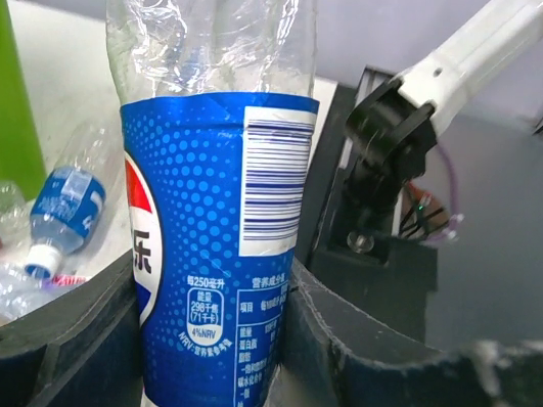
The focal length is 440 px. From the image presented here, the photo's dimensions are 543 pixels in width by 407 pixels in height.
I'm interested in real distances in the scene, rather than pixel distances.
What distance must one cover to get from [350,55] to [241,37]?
71.9 centimetres

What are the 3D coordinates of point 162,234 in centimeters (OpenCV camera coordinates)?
(-2.4, 0.7, 9.4)

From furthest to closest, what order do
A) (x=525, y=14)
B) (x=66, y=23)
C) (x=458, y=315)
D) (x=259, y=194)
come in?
(x=66, y=23) → (x=458, y=315) → (x=525, y=14) → (x=259, y=194)

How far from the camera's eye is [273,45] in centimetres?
10.0

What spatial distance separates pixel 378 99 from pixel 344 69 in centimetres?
34.5

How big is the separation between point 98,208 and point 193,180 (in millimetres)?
397

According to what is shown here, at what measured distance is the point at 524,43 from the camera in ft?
1.48

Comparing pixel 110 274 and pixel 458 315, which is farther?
pixel 458 315

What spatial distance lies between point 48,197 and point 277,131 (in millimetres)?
394

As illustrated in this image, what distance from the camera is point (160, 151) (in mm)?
91

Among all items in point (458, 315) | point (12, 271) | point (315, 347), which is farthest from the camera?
point (458, 315)

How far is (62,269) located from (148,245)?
393 millimetres

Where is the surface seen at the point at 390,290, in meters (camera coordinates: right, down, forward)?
(0.125, 0.094, 0.488)

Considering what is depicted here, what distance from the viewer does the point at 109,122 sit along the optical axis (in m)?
0.60

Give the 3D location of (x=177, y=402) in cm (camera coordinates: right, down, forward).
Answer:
(-2.2, 4.6, 10.1)

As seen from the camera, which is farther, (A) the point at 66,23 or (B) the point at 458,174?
(A) the point at 66,23

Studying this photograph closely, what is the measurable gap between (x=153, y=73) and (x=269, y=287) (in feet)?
0.18

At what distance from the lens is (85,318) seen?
8.0cm

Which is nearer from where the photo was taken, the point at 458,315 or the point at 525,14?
the point at 525,14

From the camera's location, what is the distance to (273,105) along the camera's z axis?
0.294 feet

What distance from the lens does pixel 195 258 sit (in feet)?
0.30

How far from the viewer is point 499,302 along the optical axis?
1.666ft

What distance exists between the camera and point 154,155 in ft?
0.30
